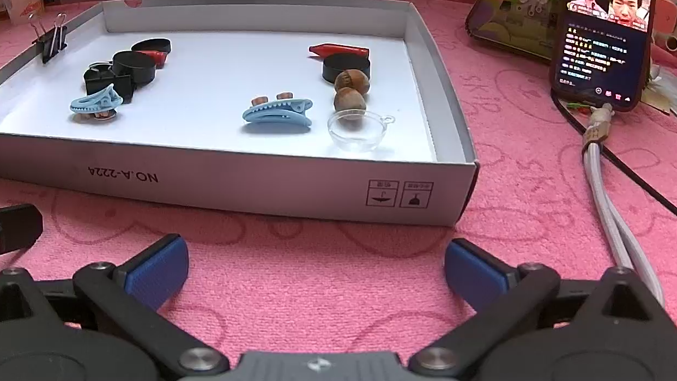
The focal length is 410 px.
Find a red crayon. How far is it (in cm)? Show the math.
Pixel: (326, 49)
Endpoints: (309, 50), (368, 50)
Size in the image = 368 - 309 = 59 px
Actual size ≈ 4.5 cm
Distance = focal length · actual size / size in the image = 410 · 4.5 / 59 = 31.3 cm
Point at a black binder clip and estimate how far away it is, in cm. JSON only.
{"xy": [50, 42], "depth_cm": 27.4}
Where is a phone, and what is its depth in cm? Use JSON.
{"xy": [602, 52], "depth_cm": 25.0}
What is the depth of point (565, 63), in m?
0.27
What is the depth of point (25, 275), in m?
0.07
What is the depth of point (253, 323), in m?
0.14
